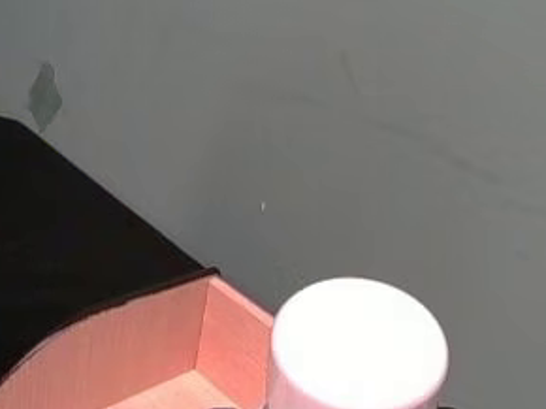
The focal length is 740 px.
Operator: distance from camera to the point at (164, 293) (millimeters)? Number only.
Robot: 331
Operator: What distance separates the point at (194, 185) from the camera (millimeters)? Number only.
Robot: 629
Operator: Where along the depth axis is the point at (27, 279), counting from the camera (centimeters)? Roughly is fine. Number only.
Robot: 57
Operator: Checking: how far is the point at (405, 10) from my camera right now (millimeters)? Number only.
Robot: 440
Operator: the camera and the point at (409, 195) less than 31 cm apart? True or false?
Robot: False
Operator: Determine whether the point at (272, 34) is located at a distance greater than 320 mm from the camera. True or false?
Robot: True
